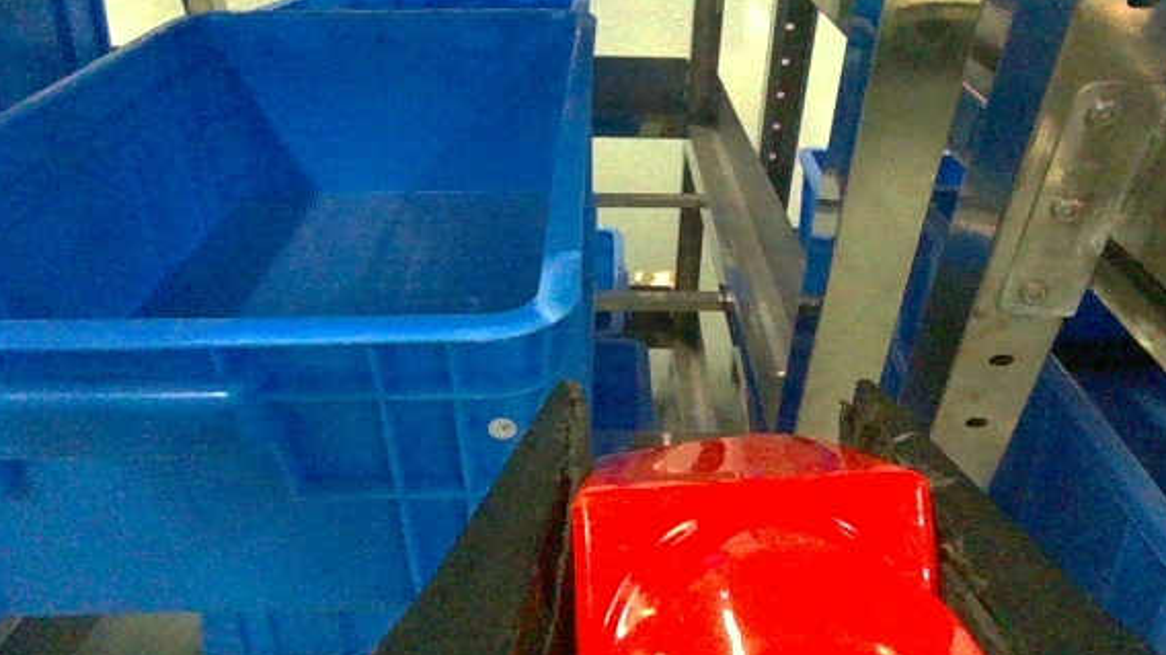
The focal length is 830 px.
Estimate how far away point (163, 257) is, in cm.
59.0
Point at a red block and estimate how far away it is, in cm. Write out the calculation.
Position in the image: (752, 571)
Edges: (573, 558), (937, 558)
Size in pixels = 937 − 573 = 364 px
Physical size ≈ 3.1 cm
Distance = focal length × physical size / size in pixels = 830 × 3.1 / 364 = 7.1 cm
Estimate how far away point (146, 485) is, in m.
0.30
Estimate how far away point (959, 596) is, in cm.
6.8
